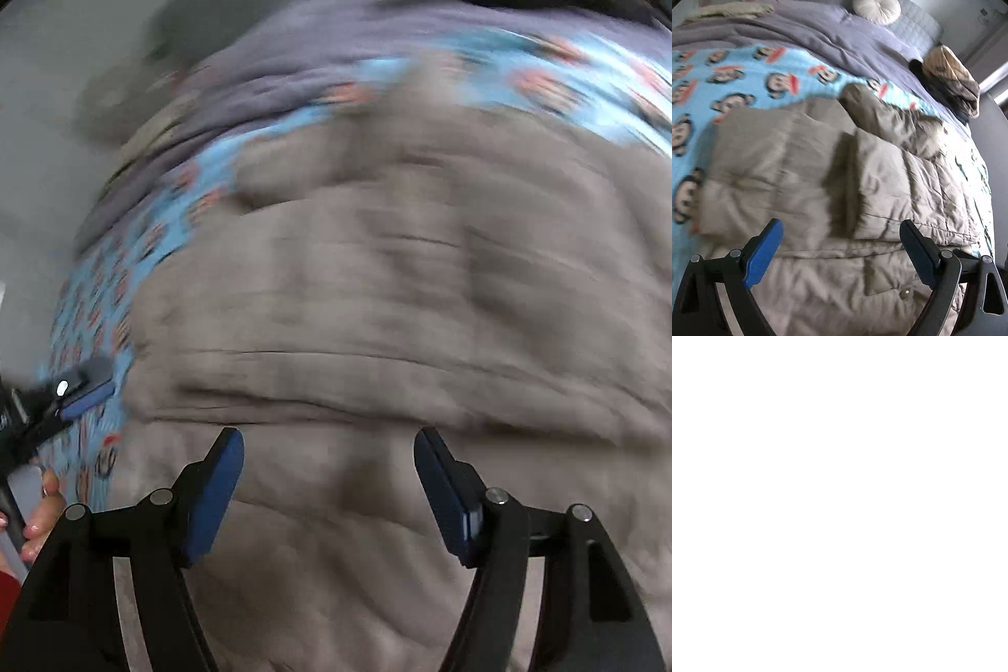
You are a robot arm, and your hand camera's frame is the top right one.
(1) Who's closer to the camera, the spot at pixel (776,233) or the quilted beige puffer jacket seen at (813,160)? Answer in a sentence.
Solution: Looking at the spot at pixel (776,233) and the quilted beige puffer jacket seen at (813,160), what sits nearer the lens is the spot at pixel (776,233).
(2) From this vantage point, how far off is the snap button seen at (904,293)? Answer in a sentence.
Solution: Along the camera's viewing axis, the snap button seen at (904,293) is 6.2 inches out.
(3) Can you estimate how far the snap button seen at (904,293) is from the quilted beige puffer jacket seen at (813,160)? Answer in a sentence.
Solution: The real-world distance between the quilted beige puffer jacket seen at (813,160) and the snap button seen at (904,293) is approximately 8.8 inches.
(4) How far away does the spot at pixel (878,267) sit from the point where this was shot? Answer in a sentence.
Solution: In camera coordinates, the spot at pixel (878,267) has a depth of 6.6 inches.
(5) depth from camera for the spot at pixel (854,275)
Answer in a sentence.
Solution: The distance between the lens and the spot at pixel (854,275) is 6.0 inches.
